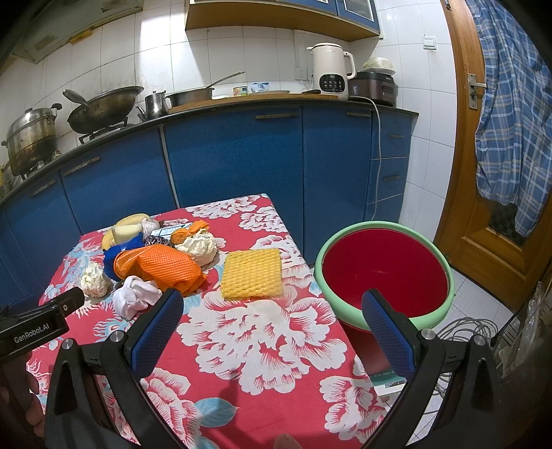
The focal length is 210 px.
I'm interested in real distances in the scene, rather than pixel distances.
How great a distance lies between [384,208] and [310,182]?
1.925 ft

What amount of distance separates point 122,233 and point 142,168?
14.40 inches

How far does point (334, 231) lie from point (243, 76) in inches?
38.06

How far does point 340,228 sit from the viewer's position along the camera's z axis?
101.2 cm

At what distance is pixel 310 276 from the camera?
27.7 centimetres

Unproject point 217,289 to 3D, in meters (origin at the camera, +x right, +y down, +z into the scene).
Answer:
(-0.076, 0.081, 0.268)

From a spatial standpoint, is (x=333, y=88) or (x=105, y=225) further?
(x=333, y=88)

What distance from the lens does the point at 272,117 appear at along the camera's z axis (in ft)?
2.042

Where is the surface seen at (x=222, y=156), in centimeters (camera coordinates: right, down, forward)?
(-16.5, -22.7, 62.7)

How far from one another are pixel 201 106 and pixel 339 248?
524 mm

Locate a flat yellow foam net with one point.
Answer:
(253, 273)

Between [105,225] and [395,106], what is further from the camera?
[395,106]

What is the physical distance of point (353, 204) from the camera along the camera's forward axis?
3.213 feet

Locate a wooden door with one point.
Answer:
[490, 207]

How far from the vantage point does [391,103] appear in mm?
939

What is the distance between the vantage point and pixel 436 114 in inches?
30.22

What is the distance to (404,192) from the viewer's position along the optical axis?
3.818ft

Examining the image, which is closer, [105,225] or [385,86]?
[105,225]

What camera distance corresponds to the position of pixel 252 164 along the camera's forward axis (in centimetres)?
68.3
